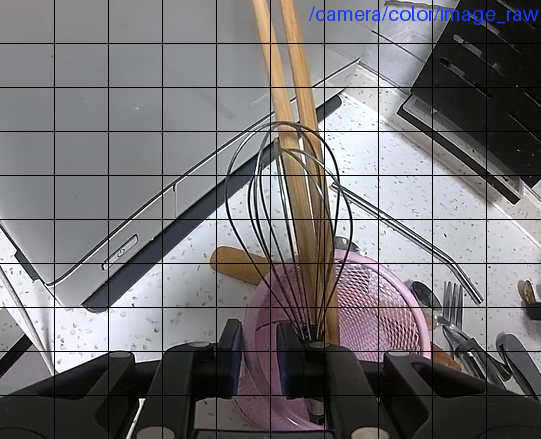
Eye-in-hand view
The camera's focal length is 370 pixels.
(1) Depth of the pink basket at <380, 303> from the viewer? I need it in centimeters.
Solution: 17.4
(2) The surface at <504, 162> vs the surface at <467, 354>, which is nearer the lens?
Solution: surface at <467, 354>
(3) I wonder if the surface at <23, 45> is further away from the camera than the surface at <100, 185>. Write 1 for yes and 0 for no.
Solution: 0
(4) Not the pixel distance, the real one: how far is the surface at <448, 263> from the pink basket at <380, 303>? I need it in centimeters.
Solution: 17.4
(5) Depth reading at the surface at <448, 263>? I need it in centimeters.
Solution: 30.9
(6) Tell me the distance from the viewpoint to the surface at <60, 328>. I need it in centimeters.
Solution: 20.7
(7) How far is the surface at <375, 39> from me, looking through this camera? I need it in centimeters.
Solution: 36.6
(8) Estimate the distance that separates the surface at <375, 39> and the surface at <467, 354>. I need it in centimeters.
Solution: 33.5
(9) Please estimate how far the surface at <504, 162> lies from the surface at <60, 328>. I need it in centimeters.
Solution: 40.4
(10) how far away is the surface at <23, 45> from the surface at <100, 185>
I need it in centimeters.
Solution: 8.4
